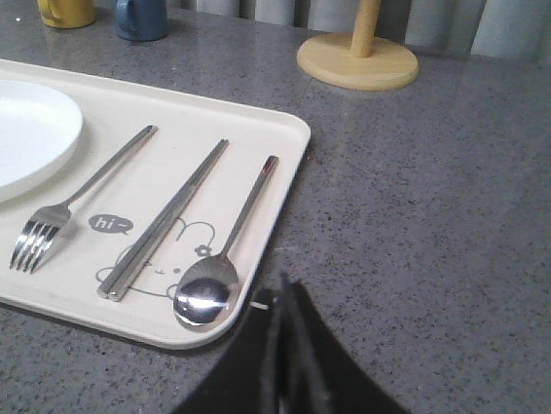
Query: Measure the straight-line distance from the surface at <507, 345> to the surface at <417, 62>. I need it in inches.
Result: Approximately 15.3 inches.
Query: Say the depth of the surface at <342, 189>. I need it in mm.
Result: Approximately 392 millimeters.
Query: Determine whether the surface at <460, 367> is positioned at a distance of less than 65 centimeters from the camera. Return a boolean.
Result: True
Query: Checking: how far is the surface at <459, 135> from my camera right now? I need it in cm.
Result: Approximately 47.2 centimeters.
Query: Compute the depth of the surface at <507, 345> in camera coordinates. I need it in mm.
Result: Approximately 286 millimeters.
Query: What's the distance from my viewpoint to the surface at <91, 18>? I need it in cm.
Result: Approximately 63.5 centimeters.
